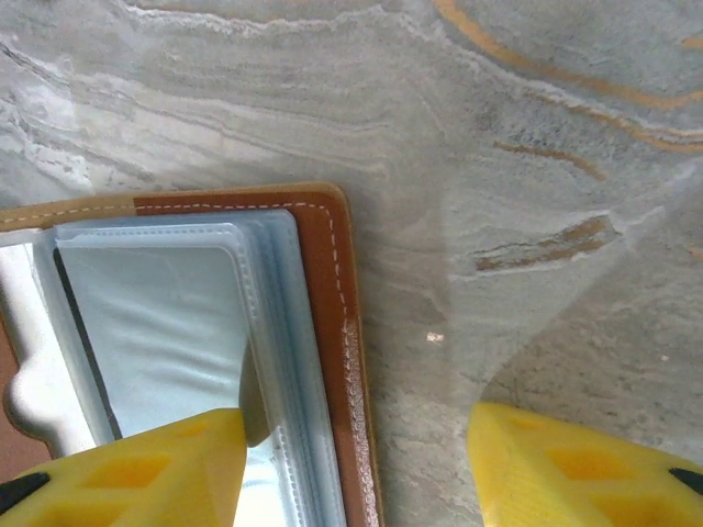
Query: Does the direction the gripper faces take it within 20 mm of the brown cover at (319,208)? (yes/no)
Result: no
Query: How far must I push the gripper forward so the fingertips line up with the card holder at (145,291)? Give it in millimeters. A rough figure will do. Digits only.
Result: 15
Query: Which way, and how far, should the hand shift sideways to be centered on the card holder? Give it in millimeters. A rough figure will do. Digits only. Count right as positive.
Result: -48
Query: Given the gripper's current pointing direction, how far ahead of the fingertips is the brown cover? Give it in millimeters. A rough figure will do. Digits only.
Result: 10
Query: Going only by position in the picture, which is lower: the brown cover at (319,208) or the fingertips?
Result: the fingertips
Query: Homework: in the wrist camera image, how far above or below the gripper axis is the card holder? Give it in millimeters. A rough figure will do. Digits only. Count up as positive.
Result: +25
